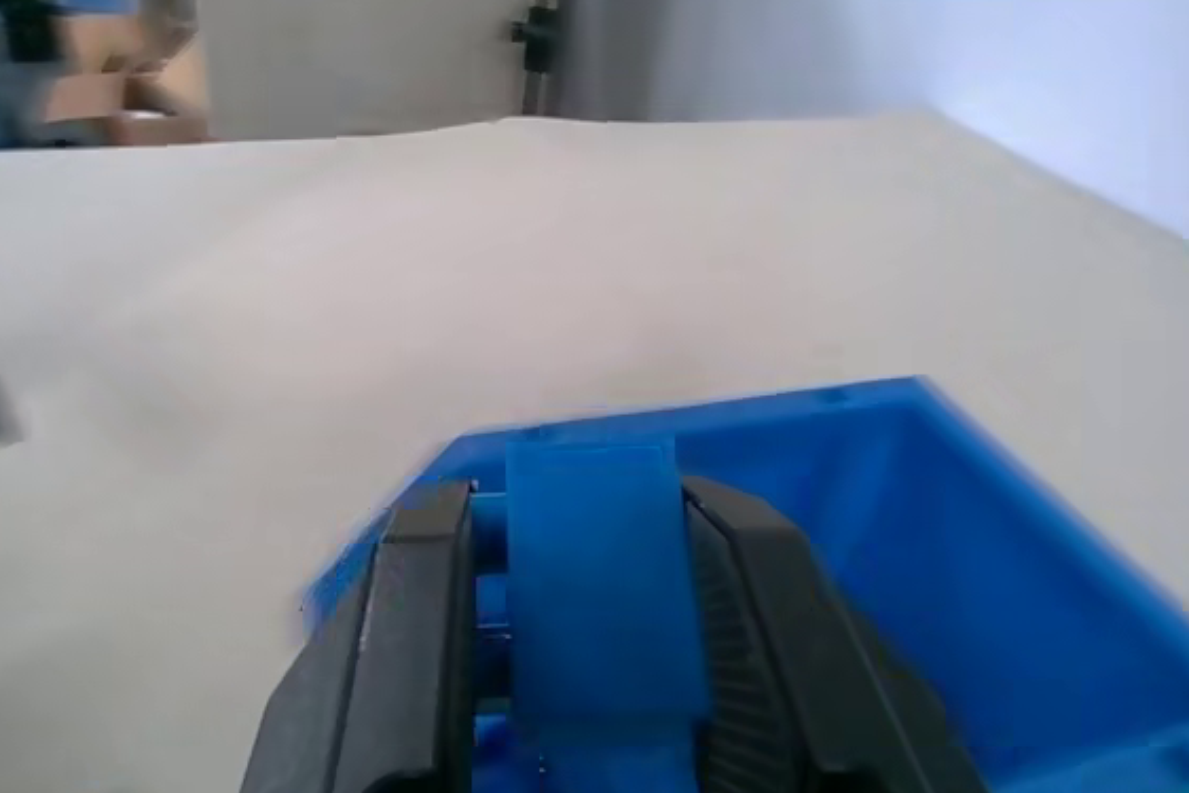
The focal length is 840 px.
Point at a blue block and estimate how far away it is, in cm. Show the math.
Pixel: (608, 658)
Opposite edges: (592, 448), (614, 739)
Apparent size = √((614 − 592)² + (739 − 448)²) = 292 px
Actual size ≈ 3.0 cm
Distance = focal length × actual size / apparent size = 840 × 3.0 / 292 = 8.6 cm
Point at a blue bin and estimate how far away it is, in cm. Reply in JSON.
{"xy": [900, 500], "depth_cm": 23.7}
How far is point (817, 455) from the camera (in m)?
0.225
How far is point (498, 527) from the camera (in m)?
0.089
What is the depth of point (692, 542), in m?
0.085
